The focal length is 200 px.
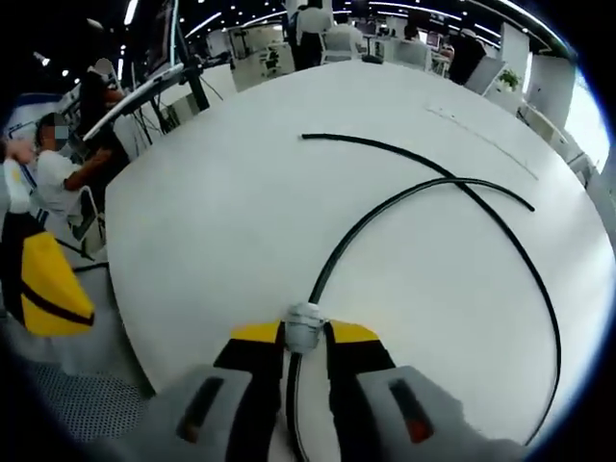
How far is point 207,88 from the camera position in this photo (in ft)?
4.154

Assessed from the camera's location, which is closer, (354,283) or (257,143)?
(354,283)

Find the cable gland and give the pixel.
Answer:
(303, 324)

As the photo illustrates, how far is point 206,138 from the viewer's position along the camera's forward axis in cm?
28.7

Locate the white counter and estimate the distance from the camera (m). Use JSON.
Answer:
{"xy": [222, 222], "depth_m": 0.177}

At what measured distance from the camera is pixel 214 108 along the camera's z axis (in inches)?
15.02

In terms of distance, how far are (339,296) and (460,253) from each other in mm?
109

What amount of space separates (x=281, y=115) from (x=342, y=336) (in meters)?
0.320

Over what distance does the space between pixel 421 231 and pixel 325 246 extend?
8.1 centimetres

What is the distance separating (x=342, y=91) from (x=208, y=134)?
0.877 ft

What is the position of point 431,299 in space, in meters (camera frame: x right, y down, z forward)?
(0.087, 0.047, 0.120)

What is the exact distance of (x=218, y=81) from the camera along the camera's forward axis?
1.286 metres

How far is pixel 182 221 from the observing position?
18.6cm

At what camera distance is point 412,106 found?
28.1 centimetres

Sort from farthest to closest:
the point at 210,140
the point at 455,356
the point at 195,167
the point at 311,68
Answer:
1. the point at 311,68
2. the point at 210,140
3. the point at 195,167
4. the point at 455,356

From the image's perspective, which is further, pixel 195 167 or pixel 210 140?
pixel 210 140

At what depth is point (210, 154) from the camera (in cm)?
25.1

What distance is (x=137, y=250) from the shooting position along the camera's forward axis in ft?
0.569

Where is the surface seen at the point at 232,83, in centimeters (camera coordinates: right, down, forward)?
(-70.3, -138.5, 140.4)
